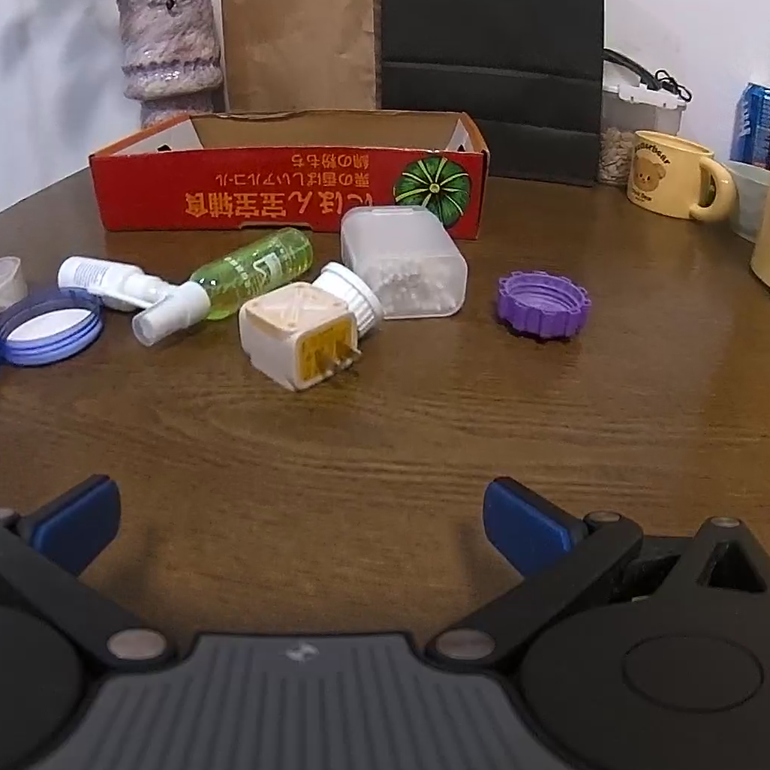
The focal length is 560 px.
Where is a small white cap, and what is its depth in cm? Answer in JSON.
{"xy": [333, 279], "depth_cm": 27.8}
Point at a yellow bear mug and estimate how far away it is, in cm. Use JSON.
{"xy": [671, 178], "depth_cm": 46.6}
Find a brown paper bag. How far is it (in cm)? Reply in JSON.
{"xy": [300, 35], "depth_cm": 61.3}
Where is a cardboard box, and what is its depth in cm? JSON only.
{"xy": [300, 167], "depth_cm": 41.1}
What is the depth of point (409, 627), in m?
0.154
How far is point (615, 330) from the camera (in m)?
0.296
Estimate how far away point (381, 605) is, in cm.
16.2
